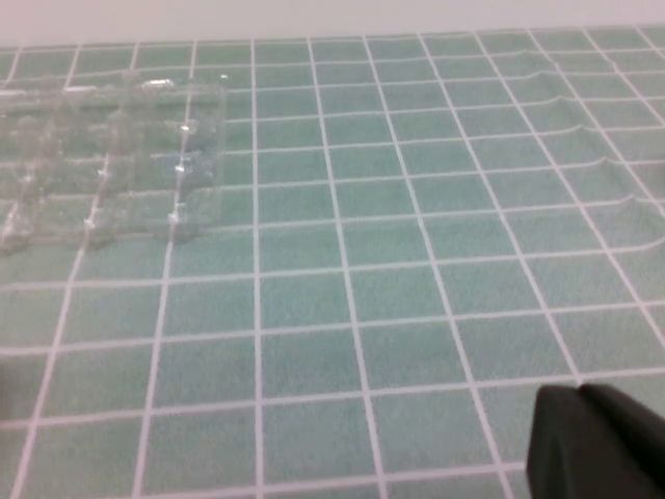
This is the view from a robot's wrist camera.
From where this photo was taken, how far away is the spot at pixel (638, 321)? The z-distance from the camera to the spot at pixel (638, 321) is 30.3 cm.
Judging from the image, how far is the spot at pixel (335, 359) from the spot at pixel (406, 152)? The vector from the spot at pixel (335, 359) to the spot at pixel (406, 152) has a length of 16.9 cm.
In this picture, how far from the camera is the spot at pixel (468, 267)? From where the picture was taken, the spot at pixel (468, 267) is about 32.7 cm away.
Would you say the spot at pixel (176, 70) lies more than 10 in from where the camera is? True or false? true
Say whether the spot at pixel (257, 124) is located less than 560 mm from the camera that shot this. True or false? true
